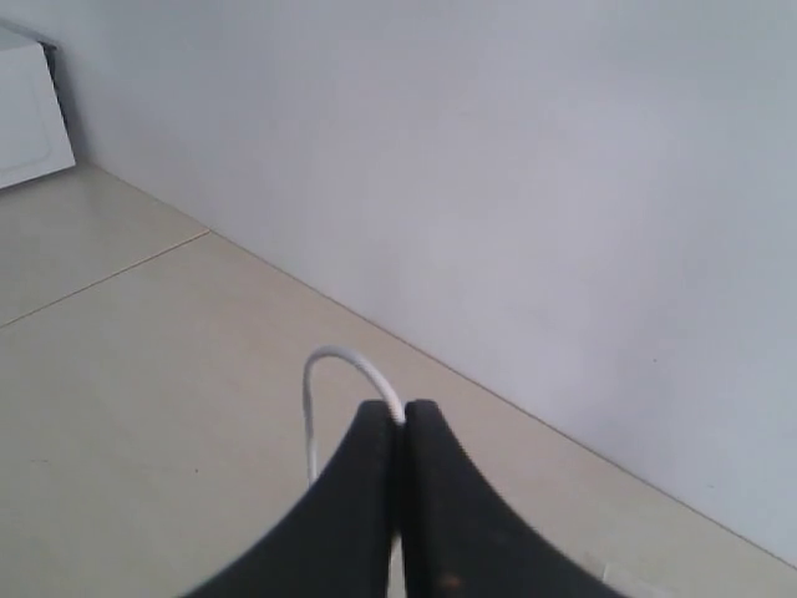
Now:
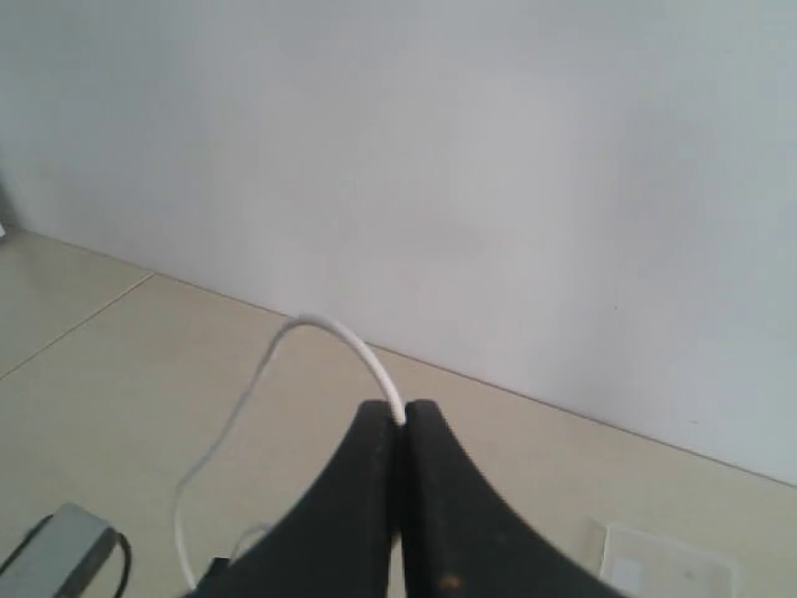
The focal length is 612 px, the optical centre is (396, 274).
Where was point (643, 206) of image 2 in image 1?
[706, 271]
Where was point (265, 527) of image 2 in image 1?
[281, 496]
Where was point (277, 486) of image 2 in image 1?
[297, 459]
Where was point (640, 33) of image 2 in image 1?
[741, 109]
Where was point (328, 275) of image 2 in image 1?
[378, 269]
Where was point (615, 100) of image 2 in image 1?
[702, 167]
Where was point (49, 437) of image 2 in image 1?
[92, 368]
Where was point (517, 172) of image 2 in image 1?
[588, 213]
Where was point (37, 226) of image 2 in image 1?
[107, 163]
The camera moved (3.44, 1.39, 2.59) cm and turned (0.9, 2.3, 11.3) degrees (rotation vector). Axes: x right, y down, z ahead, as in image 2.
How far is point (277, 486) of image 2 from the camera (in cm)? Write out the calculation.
Same point in image 1: (297, 459)
Lens distortion: small
Corrected for the turn = (297, 459) rotated by (-0.9, -2.3, -11.3) degrees = (311, 489)
Parallax in x = 311 - 277 = 34 px
Pixels from centre = 311 - 396 = -85 px
Depth = (focal length * move right - pixels from centre * move ahead) / parallax = (612 * 3.44 - (-85) * 2.59) / 34 = (2105.28 - (-220.15)) / 34 = 2325.43 / 34 = 68.4 cm
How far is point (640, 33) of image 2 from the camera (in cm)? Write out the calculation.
Same point in image 1: (741, 109)
Lens distortion: small
Corrected for the turn = (741, 109) rotated by (-0.9, -2.3, -11.3) degrees = (671, 62)
Parallax in x = 671 - 640 = 31 px
Pixels from centre = 671 - 396 = 275 px
Depth = (focal length * move right - pixels from centre * move ahead) / parallax = (612 * 3.44 - 275 * 2.59) / 31 = (2105.28 - 712.25) / 31 = 1393.03 / 31 = 44.9 cm
